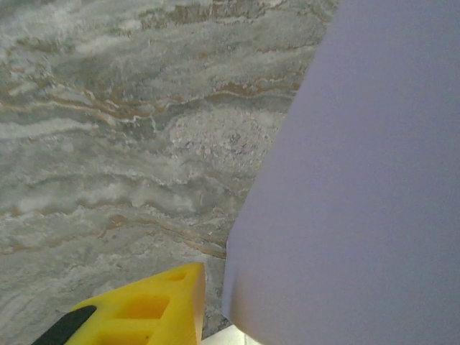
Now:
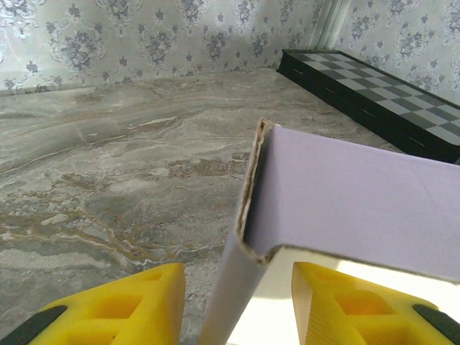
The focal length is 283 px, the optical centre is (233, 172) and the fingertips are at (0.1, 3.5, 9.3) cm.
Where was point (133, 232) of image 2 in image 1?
[114, 92]
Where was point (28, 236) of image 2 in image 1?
[1, 109]
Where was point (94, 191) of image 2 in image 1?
[59, 54]
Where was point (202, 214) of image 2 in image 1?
[187, 65]
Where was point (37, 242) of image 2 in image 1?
[12, 113]
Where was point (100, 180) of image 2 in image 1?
[63, 42]
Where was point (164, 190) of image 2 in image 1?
[140, 44]
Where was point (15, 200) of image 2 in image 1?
out of view
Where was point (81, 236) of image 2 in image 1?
[58, 102]
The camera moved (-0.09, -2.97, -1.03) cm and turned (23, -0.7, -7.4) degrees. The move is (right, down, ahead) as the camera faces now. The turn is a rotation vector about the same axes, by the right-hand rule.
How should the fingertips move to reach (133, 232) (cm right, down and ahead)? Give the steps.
Match in image 1: (114, 92)
Lens distortion: small
With the camera's turn undone = (114, 92) rotated by (-23, 0.7, 7.4) degrees = (126, 194)
Shift in y = 194 − 232 = -38 px
Pixels from centre = 194 − 172 = 22 px
Depth = (focal length × move down − pixels from centre × move ahead) ÷ shift = (283 × (-2.97) − 22 × (-1.03)) ÷ (-38) = (-840.51 − (-22.66)) ÷ (-38) = -817.85 ÷ (-38) = 21.5 cm
Right of the camera = (x − centre x) × depth ÷ focal length = (133 − 233) × 21.5 ÷ 283 = -7.6 cm
Down from the camera = (y − centre y) × depth ÷ focal length = (232 − 172) × 21.5 ÷ 283 = 4.6 cm
From the fingertips = (right, down, depth) − fingertips = (-7.6, 4.6, 21.5) − (0.1, 3.5, 9.3) = (-7.7, 1.1, 12.2) cm
Is that point where the fingertips would close? no
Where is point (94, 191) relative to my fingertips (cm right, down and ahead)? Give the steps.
Match in image 1: (59, 54)
Lens distortion: small
With the camera's turn undone = (59, 54) rotated by (-23, 0.7, 7.4) degrees = (87, 155)
Shift in y = 155 − 191 = -36 px
Pixels from centre = 155 − 172 = -17 px
Depth = (focal length × move down − pixels from centre × move ahead) ÷ shift = (283 × (-2.97) − (-17) × (-1.03)) ÷ (-36) = (-840.51 − 17.51) ÷ (-36) = -858.02 ÷ (-36) = 23.8 cm
Right of the camera = (x − centre x) × depth ÷ focal length = (94 − 233) × 23.8 ÷ 283 = -11.7 cm
Down from the camera = (y − centre y) × depth ÷ focal length = (191 − 172) × 23.8 ÷ 283 = 1.6 cm
From the fingertips = (right, down, depth) − fingertips = (-11.7, 1.6, 23.8) − (0.1, 3.5, 9.3) = (-11.8, -1.9, 14.5) cm
Is that point where the fingertips would close? no
